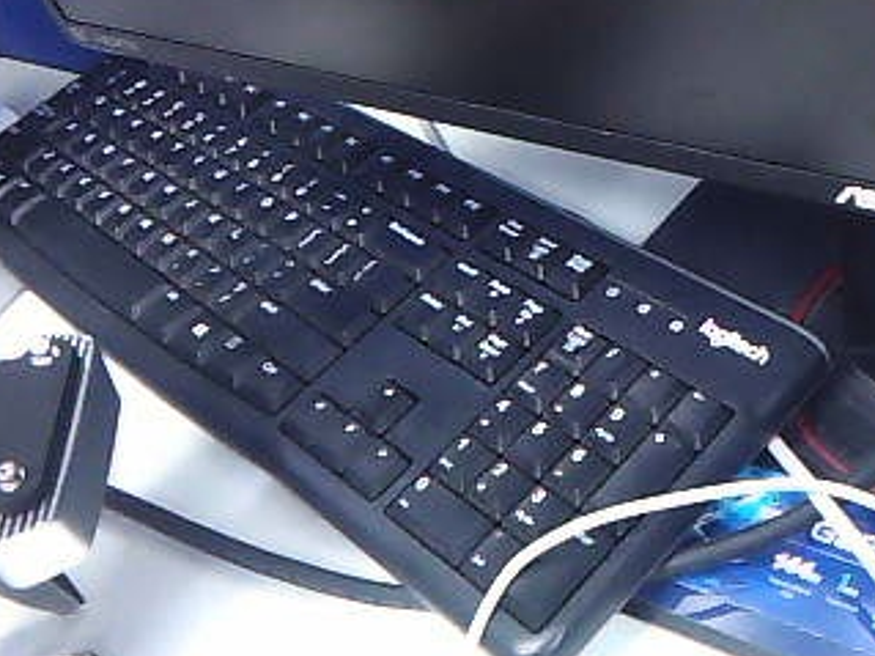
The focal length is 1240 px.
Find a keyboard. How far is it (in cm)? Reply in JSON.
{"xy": [462, 369], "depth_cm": 45.2}
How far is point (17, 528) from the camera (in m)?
0.324
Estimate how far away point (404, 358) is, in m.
0.460
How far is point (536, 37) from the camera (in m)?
0.320
